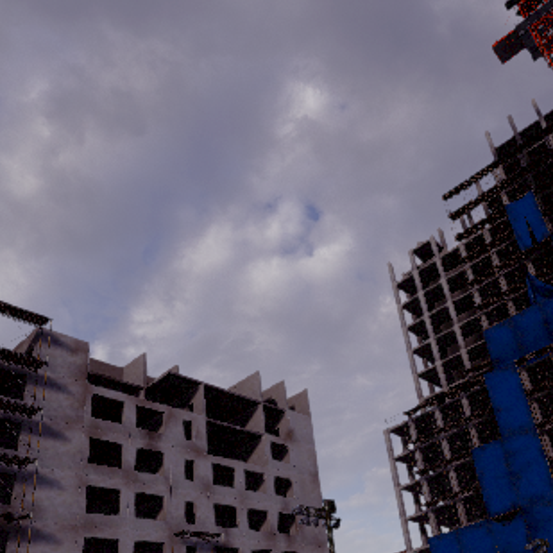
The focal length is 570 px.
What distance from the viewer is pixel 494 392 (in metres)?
60.9

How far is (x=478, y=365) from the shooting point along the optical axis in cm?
6909

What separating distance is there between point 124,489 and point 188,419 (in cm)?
1016

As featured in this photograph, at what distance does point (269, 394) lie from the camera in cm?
6979

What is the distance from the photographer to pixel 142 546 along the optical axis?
48403 mm

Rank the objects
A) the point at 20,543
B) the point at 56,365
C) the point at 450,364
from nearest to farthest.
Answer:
the point at 20,543
the point at 56,365
the point at 450,364

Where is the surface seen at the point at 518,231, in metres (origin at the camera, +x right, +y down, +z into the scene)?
(31.47, -5.65, 72.64)

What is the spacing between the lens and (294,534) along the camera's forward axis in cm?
5772

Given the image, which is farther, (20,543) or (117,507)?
(117,507)

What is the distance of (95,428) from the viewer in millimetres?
48375

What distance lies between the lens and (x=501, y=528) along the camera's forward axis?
53.2 metres

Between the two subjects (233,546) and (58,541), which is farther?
(233,546)

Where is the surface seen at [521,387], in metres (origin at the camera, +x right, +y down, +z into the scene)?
(27.06, 12.18, 58.82)

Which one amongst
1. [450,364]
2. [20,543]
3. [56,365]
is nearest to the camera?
[20,543]

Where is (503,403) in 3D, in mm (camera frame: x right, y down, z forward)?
(25374, 14143, 59538)

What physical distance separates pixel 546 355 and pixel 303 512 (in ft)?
151

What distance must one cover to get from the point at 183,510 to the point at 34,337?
18.7 m

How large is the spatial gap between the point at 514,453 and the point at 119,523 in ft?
129

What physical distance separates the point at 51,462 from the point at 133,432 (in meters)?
7.70

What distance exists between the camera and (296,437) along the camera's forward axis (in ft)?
213

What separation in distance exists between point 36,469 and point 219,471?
20.5 m

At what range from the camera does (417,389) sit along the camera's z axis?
2987 inches
